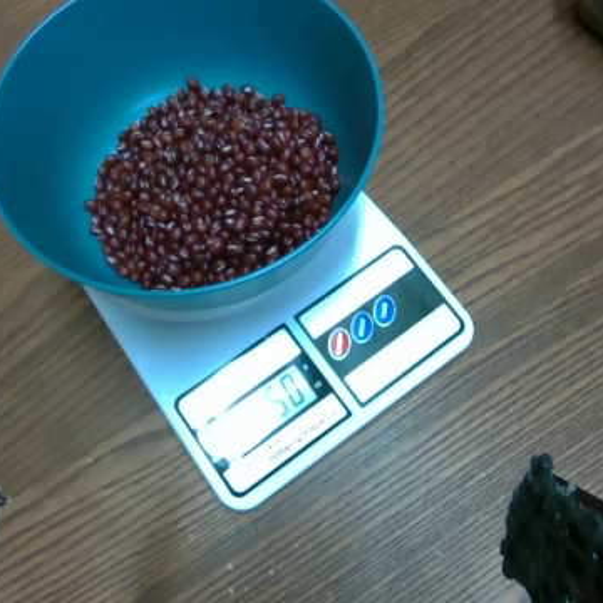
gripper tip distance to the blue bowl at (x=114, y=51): 252 mm.
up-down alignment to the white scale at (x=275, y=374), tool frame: 77 mm down.
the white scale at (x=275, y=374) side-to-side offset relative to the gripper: 8 mm right.
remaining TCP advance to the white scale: 154 mm.
